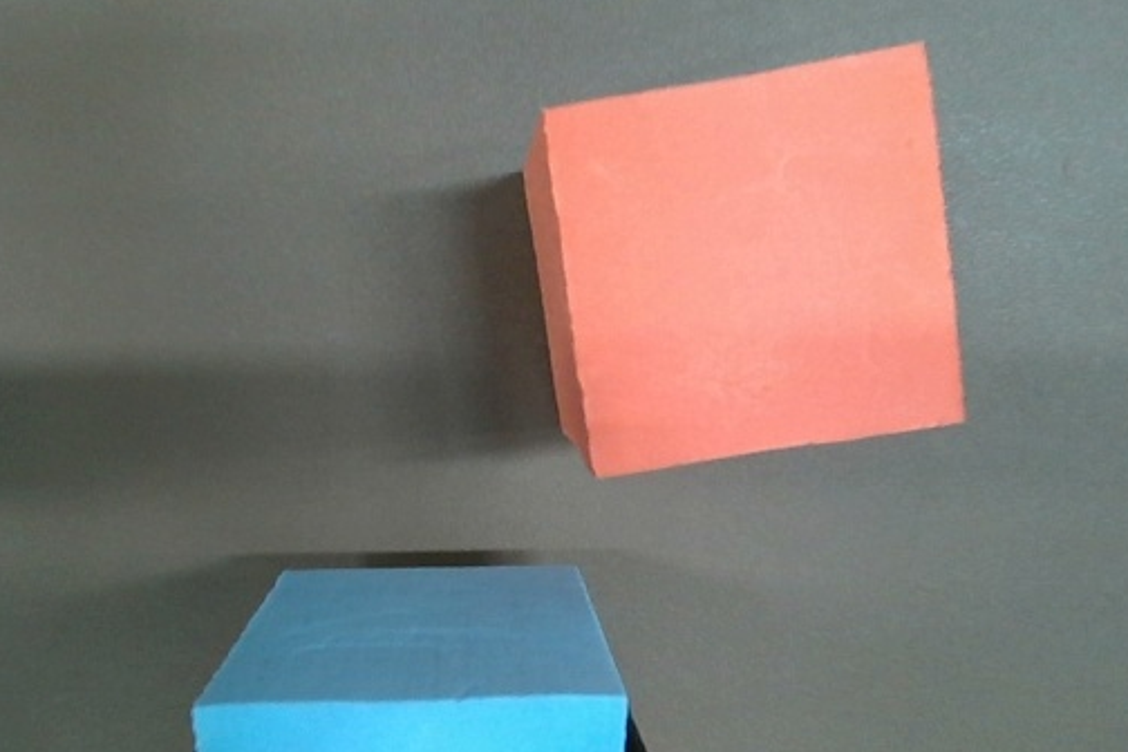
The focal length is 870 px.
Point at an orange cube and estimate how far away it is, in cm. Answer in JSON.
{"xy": [739, 233], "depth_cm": 13.7}
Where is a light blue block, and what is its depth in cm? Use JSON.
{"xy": [412, 732], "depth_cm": 11.9}
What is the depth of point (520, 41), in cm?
18.9
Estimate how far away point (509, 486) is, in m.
0.20
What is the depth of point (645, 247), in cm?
13.7
